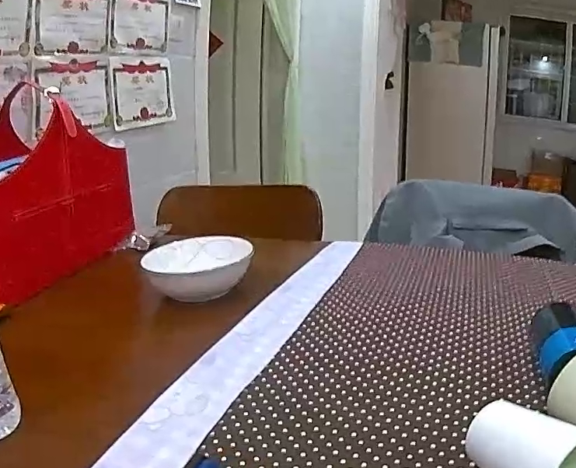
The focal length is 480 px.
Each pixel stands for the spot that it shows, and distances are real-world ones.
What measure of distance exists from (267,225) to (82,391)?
2.289 ft

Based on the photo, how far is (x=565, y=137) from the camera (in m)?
4.472

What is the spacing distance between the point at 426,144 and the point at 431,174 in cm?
26.6

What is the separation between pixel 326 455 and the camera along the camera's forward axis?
33.0 cm

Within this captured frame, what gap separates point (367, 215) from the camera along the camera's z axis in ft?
8.795

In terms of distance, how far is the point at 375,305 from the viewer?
595 millimetres

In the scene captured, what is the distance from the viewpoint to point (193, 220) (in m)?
1.172

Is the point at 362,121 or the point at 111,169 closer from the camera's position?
the point at 111,169

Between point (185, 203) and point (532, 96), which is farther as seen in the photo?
point (532, 96)

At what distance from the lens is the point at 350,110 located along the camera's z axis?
8.142 ft

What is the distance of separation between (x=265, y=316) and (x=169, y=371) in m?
0.150

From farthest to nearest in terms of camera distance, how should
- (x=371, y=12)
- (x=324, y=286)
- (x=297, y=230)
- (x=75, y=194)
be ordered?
(x=371, y=12) > (x=297, y=230) > (x=75, y=194) > (x=324, y=286)

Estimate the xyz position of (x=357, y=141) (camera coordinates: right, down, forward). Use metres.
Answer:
(0.352, -0.501, 2.521)

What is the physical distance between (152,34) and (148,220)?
56.9 cm

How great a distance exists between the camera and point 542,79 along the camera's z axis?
4.419 meters

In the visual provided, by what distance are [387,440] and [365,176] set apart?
2.328m

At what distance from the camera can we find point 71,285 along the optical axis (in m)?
0.769

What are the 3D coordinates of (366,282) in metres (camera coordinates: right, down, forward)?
(0.112, 0.069, 0.674)

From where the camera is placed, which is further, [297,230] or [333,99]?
[333,99]

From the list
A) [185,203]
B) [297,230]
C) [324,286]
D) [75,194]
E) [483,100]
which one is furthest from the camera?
[483,100]

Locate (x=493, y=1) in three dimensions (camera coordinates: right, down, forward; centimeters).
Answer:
(193.1, -252.6, 426.6)

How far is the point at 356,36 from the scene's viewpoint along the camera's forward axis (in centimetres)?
238.4

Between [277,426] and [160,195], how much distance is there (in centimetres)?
122.3
